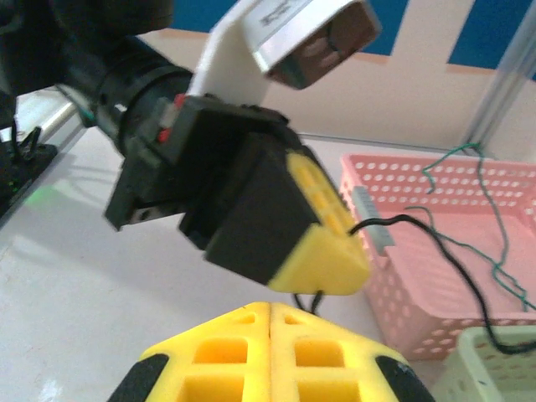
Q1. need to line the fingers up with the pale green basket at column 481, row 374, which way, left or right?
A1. right

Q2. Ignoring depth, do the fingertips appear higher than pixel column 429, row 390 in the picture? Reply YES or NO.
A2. YES

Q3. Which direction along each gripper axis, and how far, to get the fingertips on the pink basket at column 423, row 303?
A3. right 0.104 metres, down 0.089 metres, forward 0.099 metres

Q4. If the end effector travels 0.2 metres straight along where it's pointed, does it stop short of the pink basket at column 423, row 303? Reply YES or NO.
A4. NO

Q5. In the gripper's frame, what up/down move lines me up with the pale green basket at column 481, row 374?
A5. down 0.099 metres

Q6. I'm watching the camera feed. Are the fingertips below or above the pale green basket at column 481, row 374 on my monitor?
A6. above

